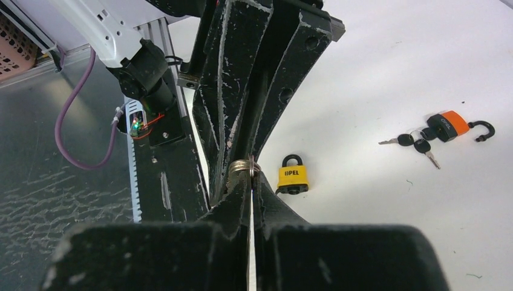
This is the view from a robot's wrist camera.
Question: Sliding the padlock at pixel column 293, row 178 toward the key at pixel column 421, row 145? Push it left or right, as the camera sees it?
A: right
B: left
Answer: A: right

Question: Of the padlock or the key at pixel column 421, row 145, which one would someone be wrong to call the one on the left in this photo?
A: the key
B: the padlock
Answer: A: the key

